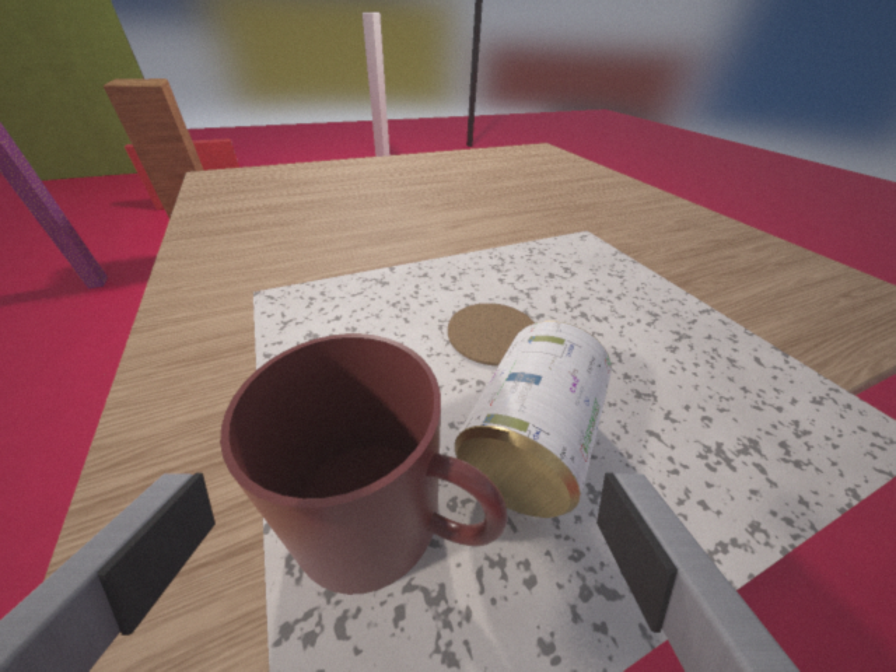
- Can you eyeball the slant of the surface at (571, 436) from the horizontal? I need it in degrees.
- Around 37°.
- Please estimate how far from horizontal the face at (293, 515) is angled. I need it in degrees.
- Around 90°.
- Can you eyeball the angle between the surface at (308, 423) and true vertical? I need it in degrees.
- Around 0°.
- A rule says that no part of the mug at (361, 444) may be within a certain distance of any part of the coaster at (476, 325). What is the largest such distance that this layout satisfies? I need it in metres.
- Around 0.106 metres.
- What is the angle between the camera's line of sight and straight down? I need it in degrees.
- Around 49°.
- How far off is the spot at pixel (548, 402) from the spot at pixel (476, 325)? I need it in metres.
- Around 0.167 metres.
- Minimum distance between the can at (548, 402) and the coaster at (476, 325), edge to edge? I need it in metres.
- Around 0.021 metres.
